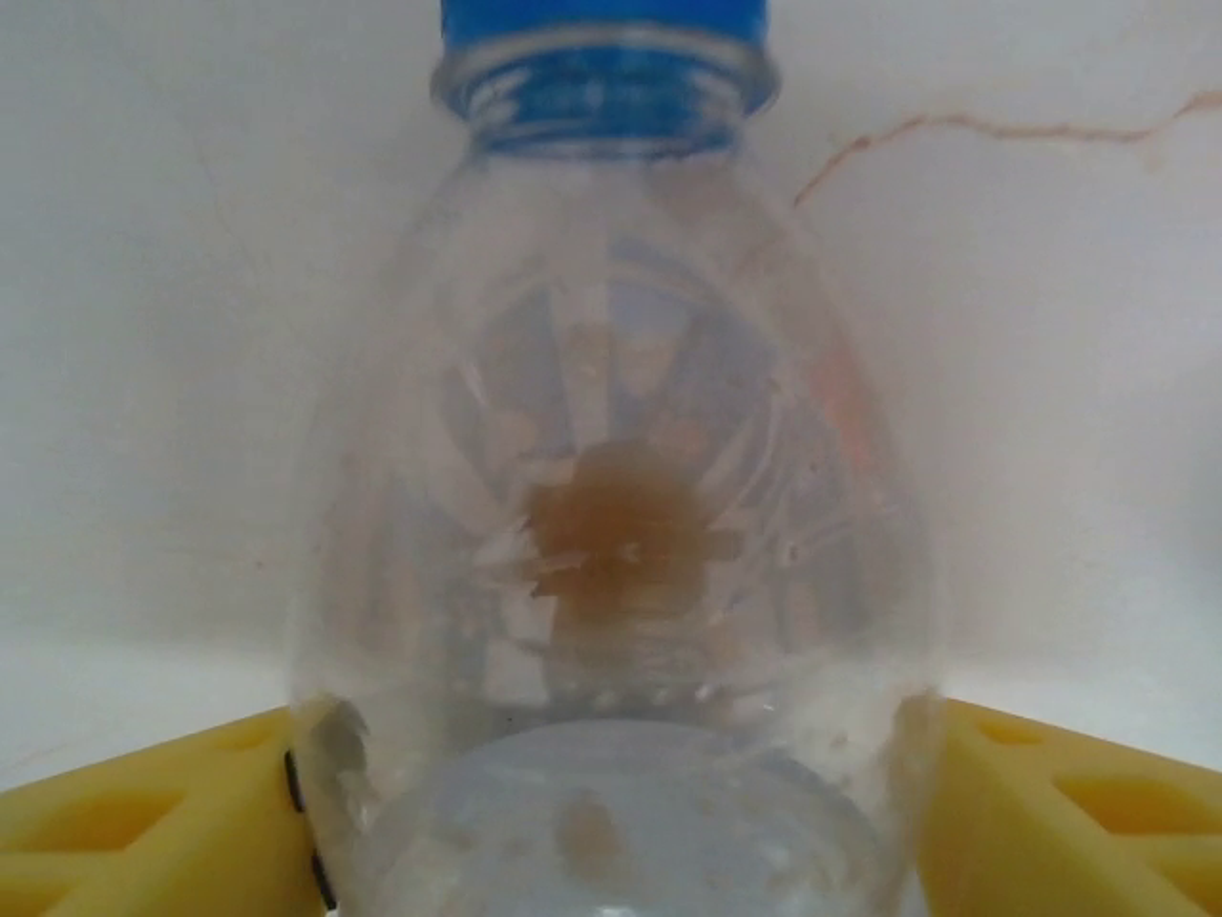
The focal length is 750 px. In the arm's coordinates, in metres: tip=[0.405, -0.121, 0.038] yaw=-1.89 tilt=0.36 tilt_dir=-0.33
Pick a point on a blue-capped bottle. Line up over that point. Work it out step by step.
Blue-capped bottle: at (611, 575)
Going straight down, the gripper lands at: (623, 686)
Error right in the picture ≈ -0.001 m
Error up in the picture ≈ 0.018 m
Picture right, in the arm's axes = (cos(yaw), sin(yaw)) = (cos(-1.89), sin(-1.89)) = (-0.314, -0.949)
Picture up, in the arm's axes = (-sin(yaw), cos(yaw)) = (0.949, -0.314)
Move = error right * picture right + error up * picture up = -0.001 * (-0.314, -0.949) + 0.018 * (0.949, -0.314) = (0.017, -0.005) m
Goal = tip + move = (0.405, -0.121) + (0.017, -0.005) = (0.422, -0.126) m
Length of the move = sqrt(0.017^2 + (-0.005)^2) = 0.018 m
Lined up before the move (within 0.02 m)? 0.018 < 0.02, so yes
